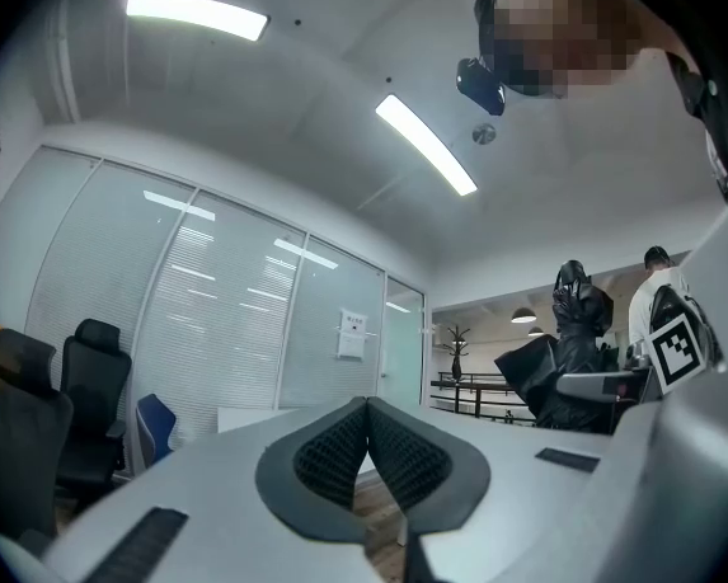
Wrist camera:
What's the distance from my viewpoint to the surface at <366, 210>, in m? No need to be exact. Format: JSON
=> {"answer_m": 2.37}
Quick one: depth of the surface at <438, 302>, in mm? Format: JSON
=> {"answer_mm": 2788}
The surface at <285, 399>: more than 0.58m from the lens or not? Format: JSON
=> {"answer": true}
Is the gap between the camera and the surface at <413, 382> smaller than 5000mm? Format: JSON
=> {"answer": true}
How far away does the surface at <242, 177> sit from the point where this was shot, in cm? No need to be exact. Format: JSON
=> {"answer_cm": 145}
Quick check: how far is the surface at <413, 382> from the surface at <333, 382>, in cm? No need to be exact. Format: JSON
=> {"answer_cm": 126}
